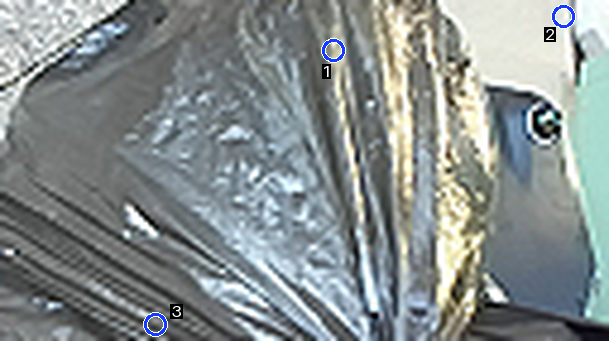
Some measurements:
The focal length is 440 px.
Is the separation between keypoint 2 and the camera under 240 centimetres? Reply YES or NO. YES
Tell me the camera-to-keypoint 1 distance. 14.1 centimetres
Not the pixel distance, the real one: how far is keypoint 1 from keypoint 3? 10.1 centimetres
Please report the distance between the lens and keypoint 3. 12.6 centimetres
